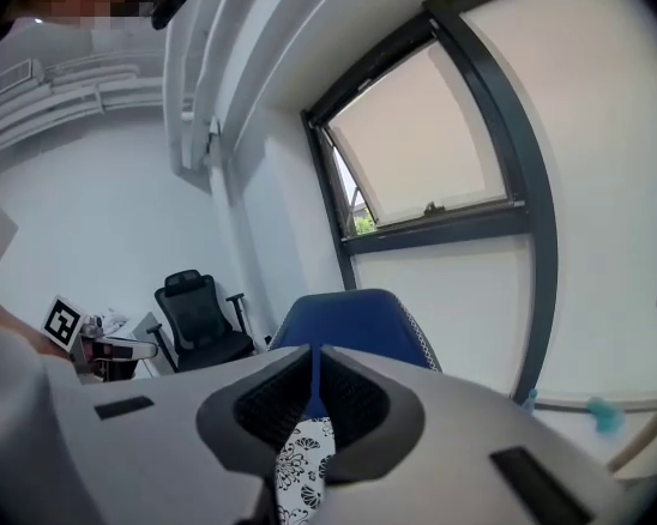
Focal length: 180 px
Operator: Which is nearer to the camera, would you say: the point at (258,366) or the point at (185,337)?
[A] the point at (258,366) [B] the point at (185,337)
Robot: A
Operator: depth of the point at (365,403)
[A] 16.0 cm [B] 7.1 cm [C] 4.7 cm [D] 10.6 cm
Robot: B
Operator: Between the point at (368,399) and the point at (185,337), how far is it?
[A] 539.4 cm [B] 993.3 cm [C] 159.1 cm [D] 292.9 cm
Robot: C
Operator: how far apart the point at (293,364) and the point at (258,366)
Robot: 1.7 cm.
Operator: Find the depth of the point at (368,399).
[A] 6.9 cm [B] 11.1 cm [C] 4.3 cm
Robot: A
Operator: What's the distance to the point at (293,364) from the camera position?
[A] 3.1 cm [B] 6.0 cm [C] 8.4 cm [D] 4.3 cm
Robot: C
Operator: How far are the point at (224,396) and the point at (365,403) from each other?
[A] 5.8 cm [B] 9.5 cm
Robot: A
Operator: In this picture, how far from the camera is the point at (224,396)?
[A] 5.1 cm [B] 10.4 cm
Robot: A
